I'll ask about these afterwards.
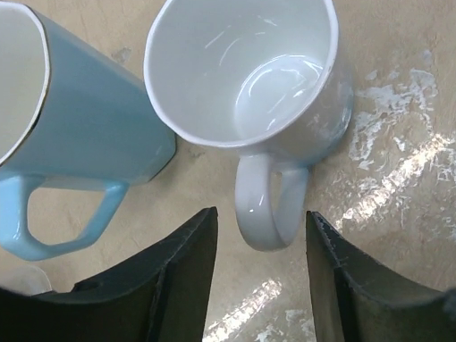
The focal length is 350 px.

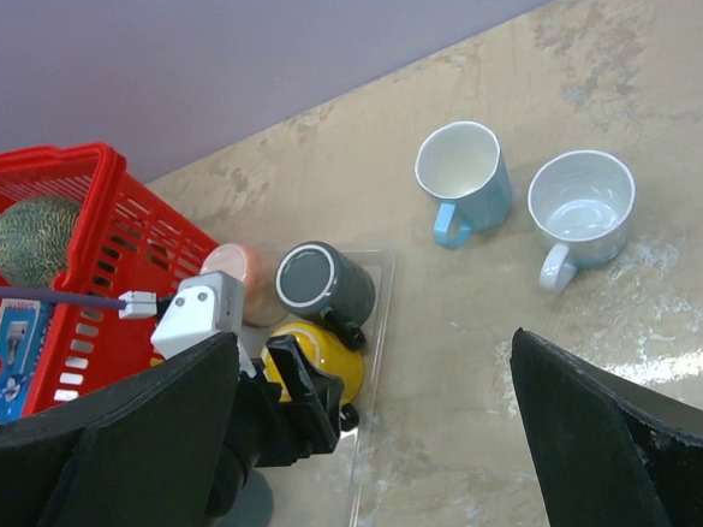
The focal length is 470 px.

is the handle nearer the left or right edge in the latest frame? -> right
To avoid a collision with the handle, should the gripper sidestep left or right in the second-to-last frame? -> right
